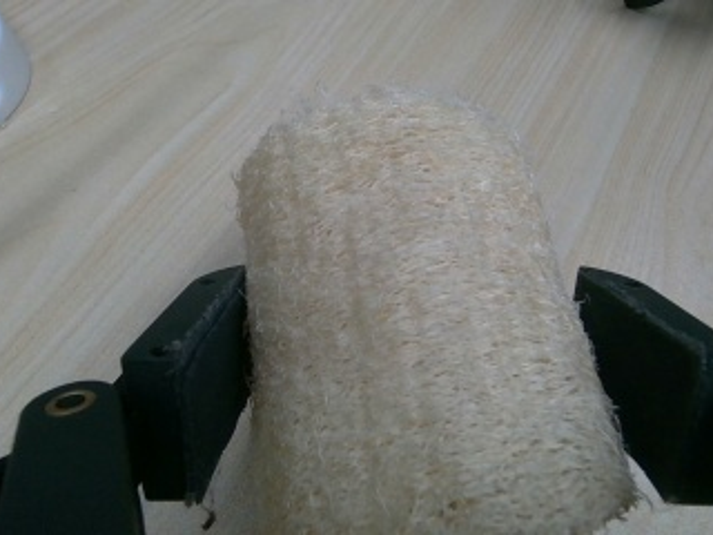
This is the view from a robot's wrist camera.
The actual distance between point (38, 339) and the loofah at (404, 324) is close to 10.8 cm.
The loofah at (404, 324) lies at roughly 5.8 cm from the camera.
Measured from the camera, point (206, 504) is 10.2 cm away.
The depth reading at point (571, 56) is 18.3 cm.
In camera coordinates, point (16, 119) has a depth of 15.4 cm.
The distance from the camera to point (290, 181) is 7.0 cm.
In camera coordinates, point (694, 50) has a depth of 18.8 cm.
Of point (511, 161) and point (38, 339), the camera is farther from point (38, 339).
